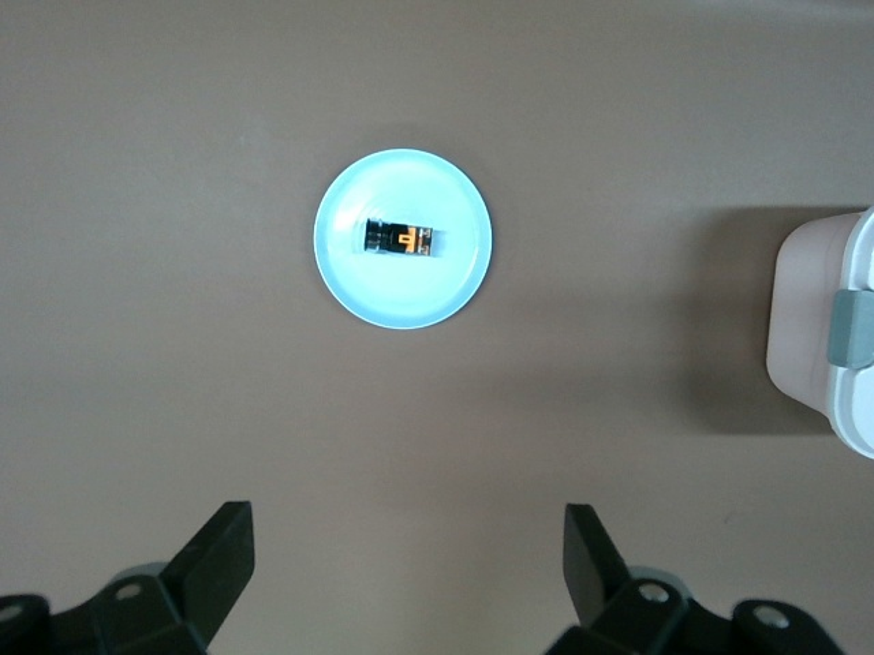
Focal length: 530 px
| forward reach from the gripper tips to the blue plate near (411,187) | 40.9 cm. |
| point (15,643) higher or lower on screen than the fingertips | Lower. |
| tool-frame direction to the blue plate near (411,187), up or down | Up. |
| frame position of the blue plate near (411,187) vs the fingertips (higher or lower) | Higher. |
